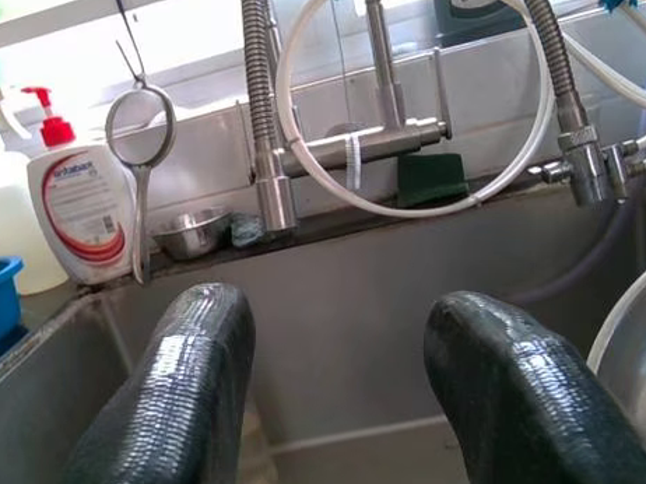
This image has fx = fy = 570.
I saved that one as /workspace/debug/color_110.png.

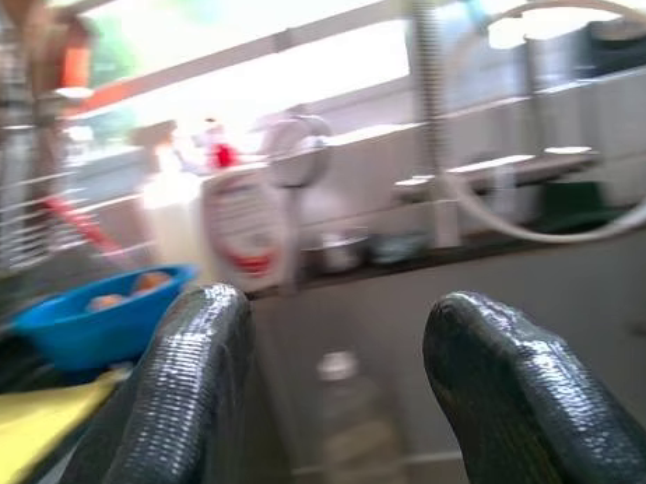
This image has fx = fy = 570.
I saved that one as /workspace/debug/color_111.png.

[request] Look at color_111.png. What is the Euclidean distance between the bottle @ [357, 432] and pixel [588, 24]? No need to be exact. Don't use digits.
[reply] eighteen inches
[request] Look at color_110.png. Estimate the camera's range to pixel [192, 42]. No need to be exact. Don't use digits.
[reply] twenty-four inches
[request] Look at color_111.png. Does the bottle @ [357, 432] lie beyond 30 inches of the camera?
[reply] no
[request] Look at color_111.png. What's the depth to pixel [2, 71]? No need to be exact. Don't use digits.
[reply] twenty-two inches
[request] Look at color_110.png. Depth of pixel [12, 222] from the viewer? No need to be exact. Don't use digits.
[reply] twenty-one inches
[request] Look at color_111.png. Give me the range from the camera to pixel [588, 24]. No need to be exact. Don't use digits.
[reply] twenty-three inches
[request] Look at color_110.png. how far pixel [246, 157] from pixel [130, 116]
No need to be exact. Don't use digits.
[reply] five inches
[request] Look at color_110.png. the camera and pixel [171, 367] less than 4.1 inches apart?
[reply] yes
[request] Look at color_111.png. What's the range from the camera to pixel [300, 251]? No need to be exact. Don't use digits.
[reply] twenty-three inches
